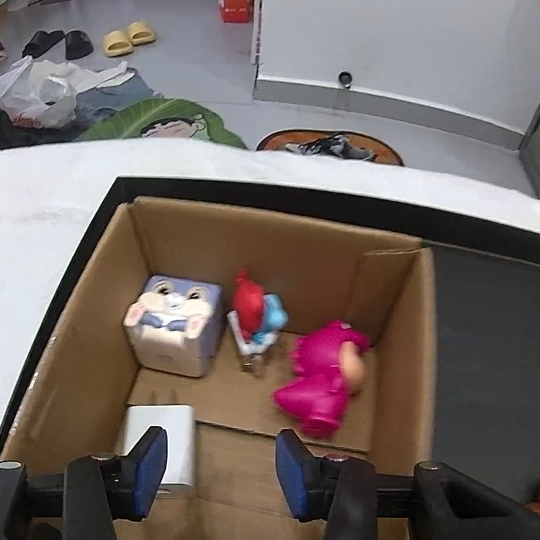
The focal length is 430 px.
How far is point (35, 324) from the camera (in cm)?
29.8
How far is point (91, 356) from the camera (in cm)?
20.5
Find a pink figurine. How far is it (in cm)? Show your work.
Pixel: (325, 357)
Opposite edges: (293, 364), (355, 392)
Apparent size = sqrt((355 - 293)**2 + (392 - 364)**2) = 68 px
Physical size ~ 3.7 cm
Distance from the camera = focal length * physical size / apparent size = 430 * 3.7 / 68 = 23.4 cm
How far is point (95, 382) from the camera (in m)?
0.213
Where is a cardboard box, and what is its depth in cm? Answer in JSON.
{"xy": [371, 279], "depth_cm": 21.3}
